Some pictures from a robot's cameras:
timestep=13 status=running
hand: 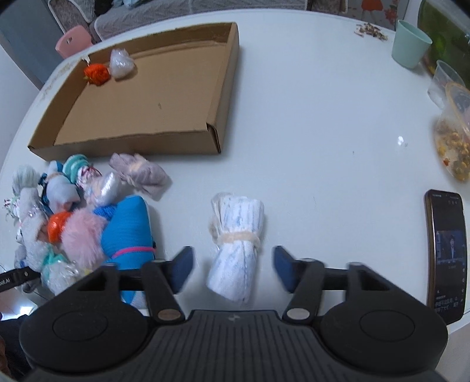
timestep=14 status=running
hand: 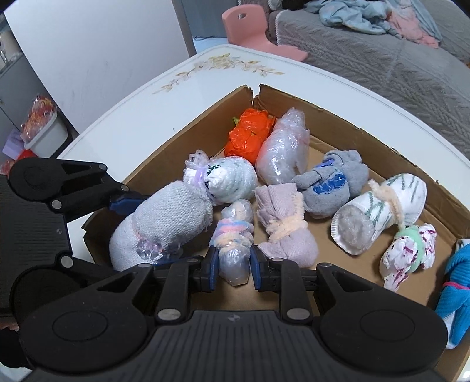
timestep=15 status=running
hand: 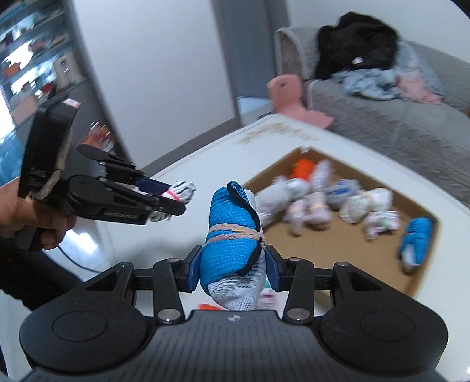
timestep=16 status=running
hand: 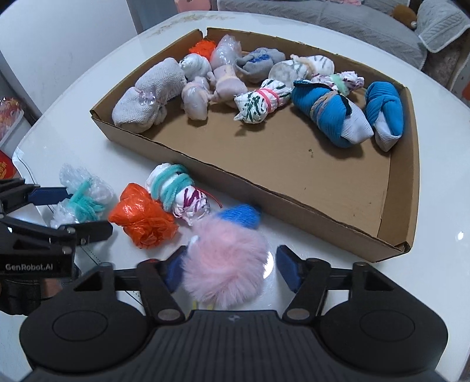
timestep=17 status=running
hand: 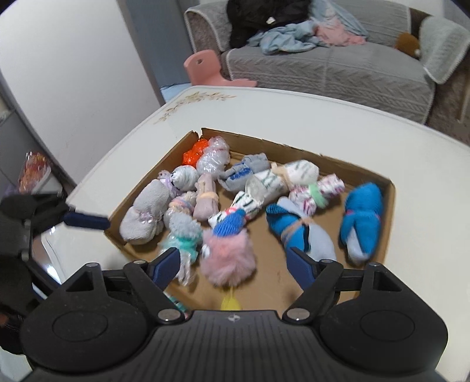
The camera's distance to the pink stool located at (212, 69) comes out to 1.069 m.
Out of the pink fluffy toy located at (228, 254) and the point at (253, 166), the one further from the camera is the point at (253, 166).
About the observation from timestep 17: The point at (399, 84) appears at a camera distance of 0.655 m.
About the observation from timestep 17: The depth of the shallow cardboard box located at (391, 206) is 0.187 m.
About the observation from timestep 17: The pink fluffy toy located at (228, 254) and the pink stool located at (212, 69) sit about 1.182 m from each other.
